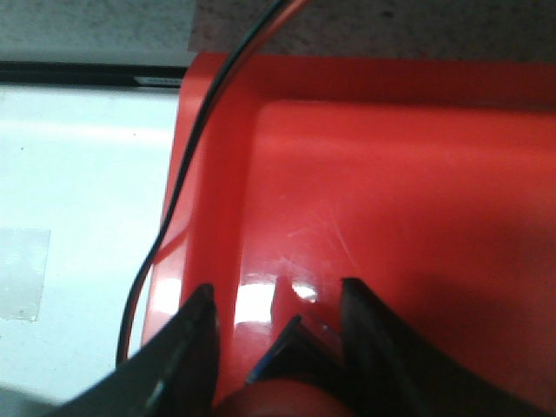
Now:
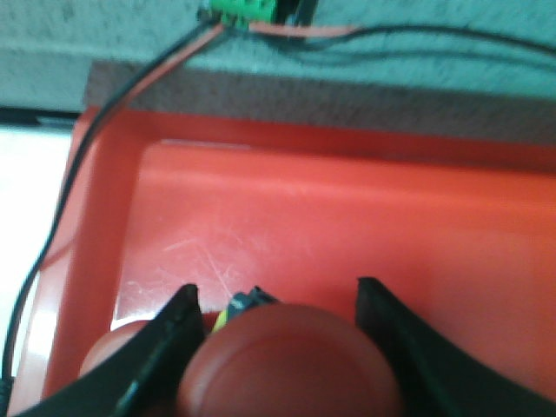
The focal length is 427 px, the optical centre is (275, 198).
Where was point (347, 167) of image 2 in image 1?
[529, 126]
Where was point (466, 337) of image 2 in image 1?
out of view
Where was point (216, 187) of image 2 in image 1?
[349, 157]
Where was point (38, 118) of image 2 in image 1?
[136, 77]
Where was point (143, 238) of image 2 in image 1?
[263, 221]
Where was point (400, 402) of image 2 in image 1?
on the gripper
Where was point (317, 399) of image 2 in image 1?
on the gripper
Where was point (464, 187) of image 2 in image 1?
out of view
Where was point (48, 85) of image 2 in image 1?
[154, 31]
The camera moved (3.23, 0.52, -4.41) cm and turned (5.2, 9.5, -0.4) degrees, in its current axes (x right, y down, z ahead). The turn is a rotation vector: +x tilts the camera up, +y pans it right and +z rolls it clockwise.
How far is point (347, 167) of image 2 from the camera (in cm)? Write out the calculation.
In image 1: (529, 126)
Lens distortion: small
Corrected for the turn = (529, 126) rotated by (-5.2, -9.5, 0.4) degrees = (439, 171)
Parallax in x = 439 - 347 = 92 px
Pixels from centre = 439 - 275 = 164 px
Depth = (focal length * move right - pixels from centre * move ahead) / parallax = (427 * 3.23 - 164 * (-4.41)) / 92 = (1379.21 - (-723.24)) / 92 = 2102.45 / 92 = 22.9 cm
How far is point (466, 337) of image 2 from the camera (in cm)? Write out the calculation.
In image 1: out of view, so can't triangulate
Depth by eye ≈ 21.0 cm
